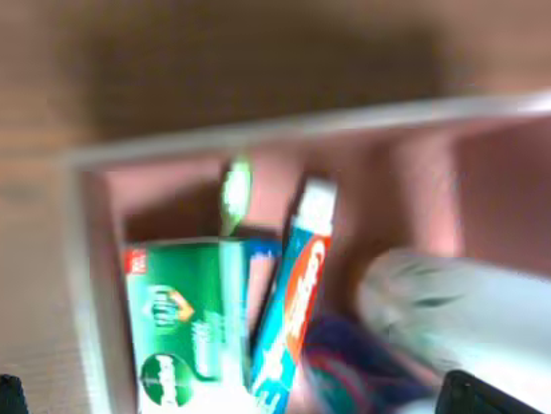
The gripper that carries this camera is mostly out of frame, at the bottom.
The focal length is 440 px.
**Question:** How far laterally do the gripper fingers have to travel to be aligned with the container @ (x=492, y=180)? (in cm) Digits only. Positive means right.
**Answer:** 14.2

**Question:** If the gripper moves 9 centimeters in the direction it points, is it still short of the container @ (x=492, y=180), or not? (yes/no)
**Answer:** Yes

